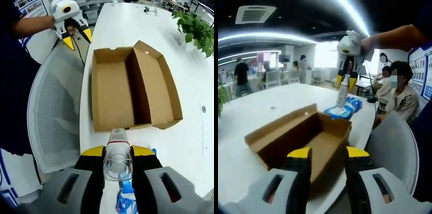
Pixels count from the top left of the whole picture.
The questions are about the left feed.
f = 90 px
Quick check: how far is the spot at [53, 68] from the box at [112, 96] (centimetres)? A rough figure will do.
25
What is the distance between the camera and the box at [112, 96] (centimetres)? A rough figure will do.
35
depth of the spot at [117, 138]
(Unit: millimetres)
118
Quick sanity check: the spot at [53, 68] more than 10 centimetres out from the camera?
yes
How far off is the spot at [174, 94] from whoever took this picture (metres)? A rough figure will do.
0.29
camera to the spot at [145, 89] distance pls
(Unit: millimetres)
252
